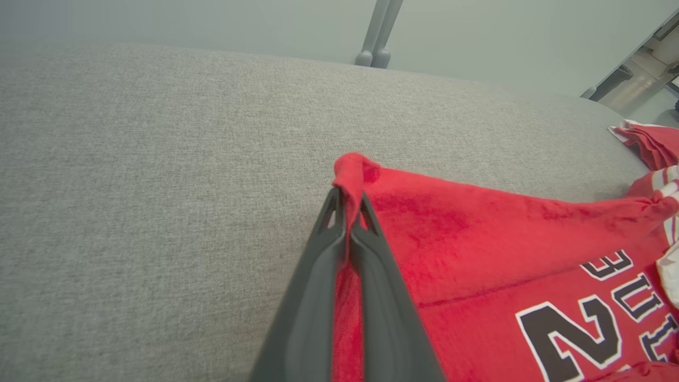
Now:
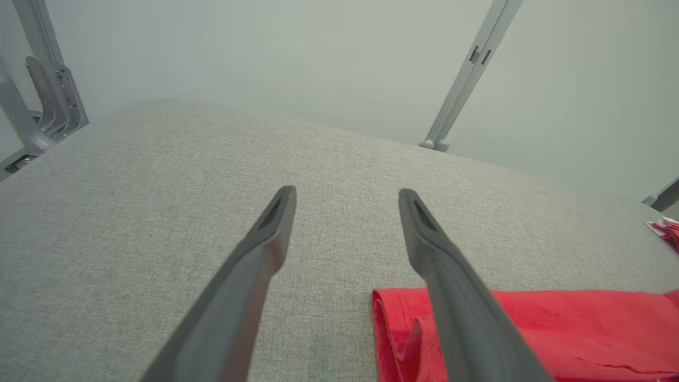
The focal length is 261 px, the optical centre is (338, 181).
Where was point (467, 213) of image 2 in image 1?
[416, 165]
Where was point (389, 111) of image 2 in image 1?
[307, 15]
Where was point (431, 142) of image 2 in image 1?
[369, 53]
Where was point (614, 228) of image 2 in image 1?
[580, 143]
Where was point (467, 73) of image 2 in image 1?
out of view
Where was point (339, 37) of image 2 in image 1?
out of view
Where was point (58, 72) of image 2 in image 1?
out of view
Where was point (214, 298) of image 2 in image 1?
on the gripper
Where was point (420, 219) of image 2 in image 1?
on the gripper
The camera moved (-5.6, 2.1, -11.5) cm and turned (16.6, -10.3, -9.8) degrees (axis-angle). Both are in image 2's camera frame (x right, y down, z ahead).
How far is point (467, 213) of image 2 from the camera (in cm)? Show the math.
Same point in image 1: (416, 165)
Lens distortion: small
Corrected for the turn = (416, 165) rotated by (-16.6, 10.3, 9.8) degrees = (469, 263)
Parallax in y = 263 − 213 = 50 px
Pixels from centre = 263 − 181 = 82 px
Depth = (focal length × move down − pixels from centre × move ahead) / parallax = (261 × 2.1 − 82 × (-11.5)) / 50 = (548.1 − (-943)) / 50 = 1491.1 / 50 = 29.8 cm
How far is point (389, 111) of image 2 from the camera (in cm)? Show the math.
Same point in image 1: (307, 15)
Lens distortion: small
Corrected for the turn = (307, 15) rotated by (-16.6, 10.3, 9.8) degrees = (374, 108)
Parallax in x = 374 − 389 = -15 px
Pixels from centre = 374 − 338 = 36 px
Depth = (focal length × move right − pixels from centre × move ahead) / parallax = (261 × (-5.6) − 36 × (-11.5)) / (-15) = (-1461.6 − (-414)) / (-15) = -1047.6 / (-15) = 69.8 cm
